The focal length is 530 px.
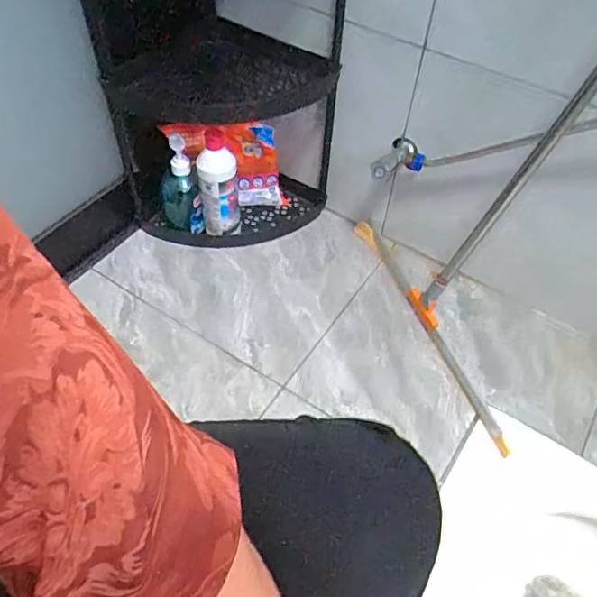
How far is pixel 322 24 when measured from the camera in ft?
2.61

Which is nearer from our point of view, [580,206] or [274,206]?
[580,206]

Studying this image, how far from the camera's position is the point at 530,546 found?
2.553 feet

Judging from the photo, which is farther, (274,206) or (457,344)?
(274,206)

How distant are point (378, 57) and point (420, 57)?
85mm

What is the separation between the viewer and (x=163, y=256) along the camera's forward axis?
0.94m

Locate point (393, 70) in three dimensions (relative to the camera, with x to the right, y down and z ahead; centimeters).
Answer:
(14.2, -34.1, 79.4)

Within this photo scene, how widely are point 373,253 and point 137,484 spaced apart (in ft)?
2.63

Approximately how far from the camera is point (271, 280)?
896 mm

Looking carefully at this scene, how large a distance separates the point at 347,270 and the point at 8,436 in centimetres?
80.1

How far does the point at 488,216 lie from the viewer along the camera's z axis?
692 millimetres

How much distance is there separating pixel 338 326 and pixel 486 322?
0.25m

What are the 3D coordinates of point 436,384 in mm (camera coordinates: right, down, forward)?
(203, 127, 783)

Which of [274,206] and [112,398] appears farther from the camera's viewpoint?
[274,206]

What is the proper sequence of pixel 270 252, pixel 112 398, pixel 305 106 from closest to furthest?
pixel 112 398, pixel 305 106, pixel 270 252

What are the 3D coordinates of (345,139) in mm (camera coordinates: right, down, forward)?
(93, -314, 1045)

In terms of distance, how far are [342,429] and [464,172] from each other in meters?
0.57

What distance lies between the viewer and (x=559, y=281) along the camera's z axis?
2.766 feet

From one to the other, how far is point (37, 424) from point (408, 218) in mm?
849

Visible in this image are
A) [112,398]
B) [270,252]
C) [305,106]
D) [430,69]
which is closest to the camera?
[112,398]

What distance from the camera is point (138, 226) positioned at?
954mm

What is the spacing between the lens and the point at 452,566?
2.450ft

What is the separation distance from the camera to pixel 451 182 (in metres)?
0.81
